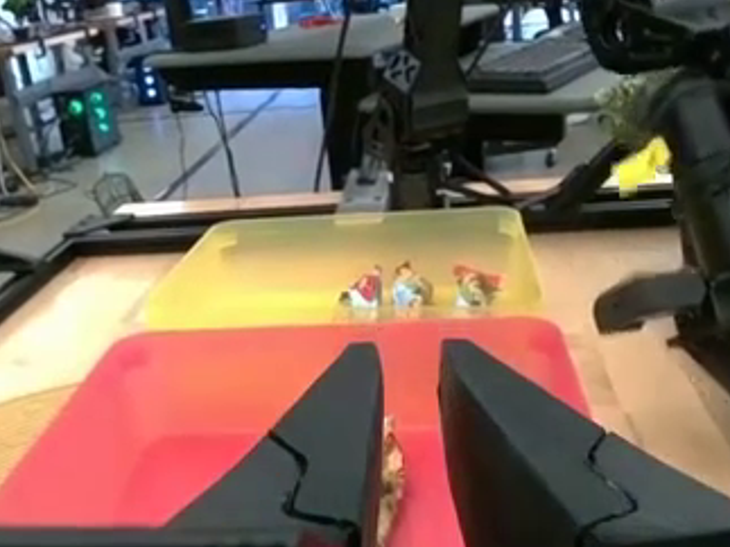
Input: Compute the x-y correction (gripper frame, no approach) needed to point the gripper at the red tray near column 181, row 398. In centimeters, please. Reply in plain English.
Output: Move 10.7 cm left and 19.5 cm down.
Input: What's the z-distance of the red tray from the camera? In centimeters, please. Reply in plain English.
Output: 45.4 cm or so.
